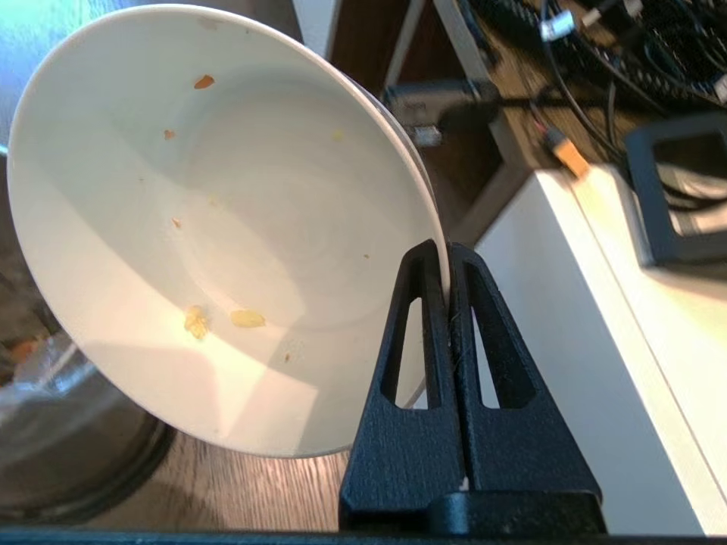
the point at 372,138 / the dish at 220,226 distance (centimetres):
7.1
depth of the dish at 220,226 (centimetres):
18.2
camera range to the point at 372,222 (centimetres):
16.2
depth of the point at 718,213 (centimetres):
27.6
more distant: the point at 91,321 or the point at 676,388:
point at 676,388
farther object (the point at 372,138 | the point at 347,39):
point at 347,39
depth reading for the point at 697,496 (centimetres):
21.3
